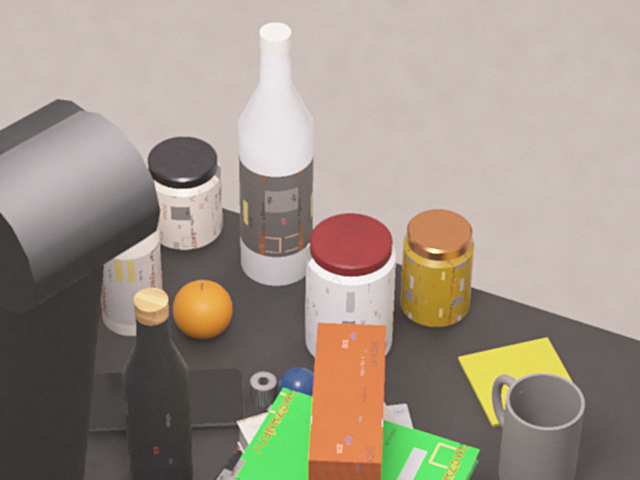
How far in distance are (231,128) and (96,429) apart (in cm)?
154.8

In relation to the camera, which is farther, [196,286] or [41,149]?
[196,286]

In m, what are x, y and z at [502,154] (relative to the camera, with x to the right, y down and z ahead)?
(0.305, -0.143, 3.479)

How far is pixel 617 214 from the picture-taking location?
11.055ft

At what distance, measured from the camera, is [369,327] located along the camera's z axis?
1904 millimetres

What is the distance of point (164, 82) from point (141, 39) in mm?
133

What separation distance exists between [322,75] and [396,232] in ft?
1.396

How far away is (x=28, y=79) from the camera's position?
3619 millimetres

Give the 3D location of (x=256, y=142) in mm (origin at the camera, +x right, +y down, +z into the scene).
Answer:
(-63, -97, 2065)

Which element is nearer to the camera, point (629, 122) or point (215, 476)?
point (215, 476)

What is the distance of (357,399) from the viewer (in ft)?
6.025

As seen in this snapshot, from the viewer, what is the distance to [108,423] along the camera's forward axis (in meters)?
2.028

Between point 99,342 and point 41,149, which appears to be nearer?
point 41,149

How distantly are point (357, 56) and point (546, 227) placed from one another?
0.539 m

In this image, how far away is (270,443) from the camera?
1932mm

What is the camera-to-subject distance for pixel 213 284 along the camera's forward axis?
2111 millimetres

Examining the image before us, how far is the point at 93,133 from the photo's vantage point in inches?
53.10

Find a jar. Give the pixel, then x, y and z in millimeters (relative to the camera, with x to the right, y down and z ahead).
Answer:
[349,275], at (28, 34, 2007)
